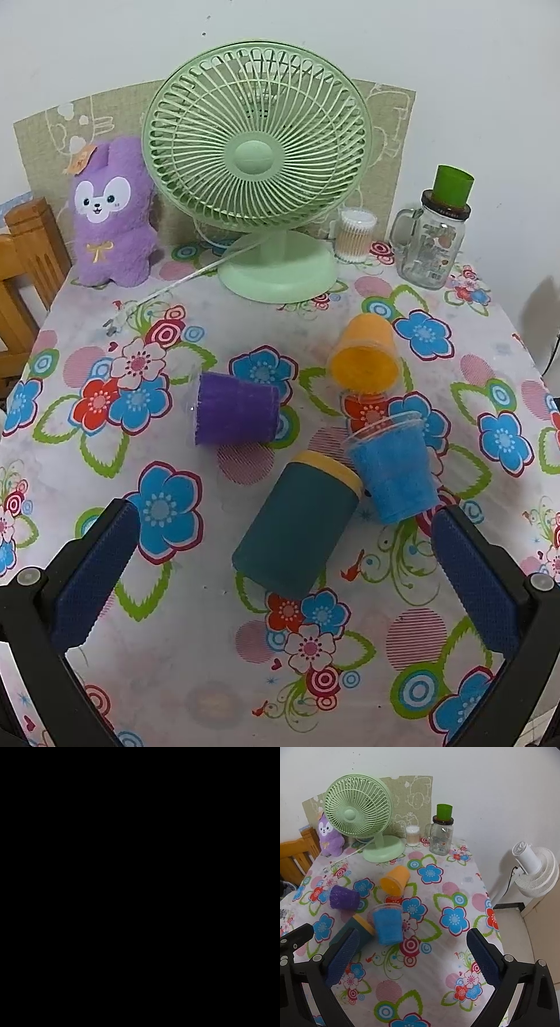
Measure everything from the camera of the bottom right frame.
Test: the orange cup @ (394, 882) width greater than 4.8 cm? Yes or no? yes
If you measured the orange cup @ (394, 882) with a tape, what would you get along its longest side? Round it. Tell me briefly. About 9 cm, I think.
